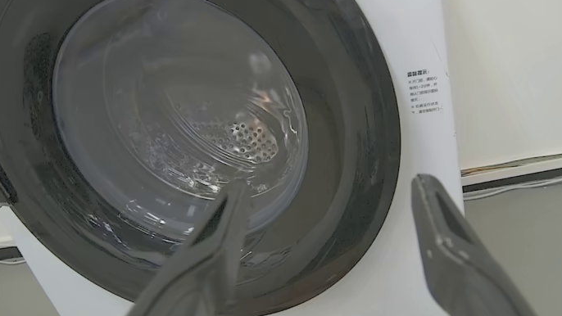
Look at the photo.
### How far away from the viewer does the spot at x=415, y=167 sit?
39.6 centimeters.

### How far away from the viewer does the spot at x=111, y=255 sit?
49.9 centimeters.

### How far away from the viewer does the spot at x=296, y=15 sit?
31.3 centimeters.

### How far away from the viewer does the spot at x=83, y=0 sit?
38.0 centimeters.

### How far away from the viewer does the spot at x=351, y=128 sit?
35.0 centimeters.

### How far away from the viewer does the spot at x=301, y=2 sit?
30.3 centimeters.

